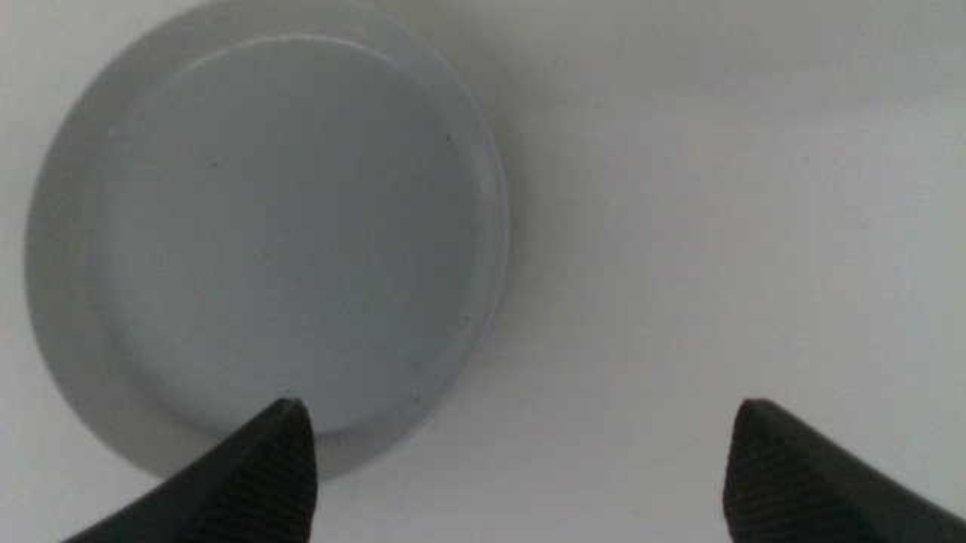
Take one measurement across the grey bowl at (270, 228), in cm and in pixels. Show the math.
Physical size ≈ 19.6 cm
Opposite edges: (28, 231), (506, 244)
Size in the image = √((506 - 28)² + (244 - 231)²) = 478 px
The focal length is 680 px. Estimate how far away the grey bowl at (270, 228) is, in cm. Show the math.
Distance = focal length · physical size / size in the image = 680 · 19.6 / 478 = 27.9 cm
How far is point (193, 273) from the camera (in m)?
0.27
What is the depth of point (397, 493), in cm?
25.6
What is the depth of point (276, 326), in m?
0.26
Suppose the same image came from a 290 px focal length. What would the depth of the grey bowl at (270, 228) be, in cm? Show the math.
Distance = focal length · physical size / size in the image = 290 · 19.6 / 478 = 11.9 cm
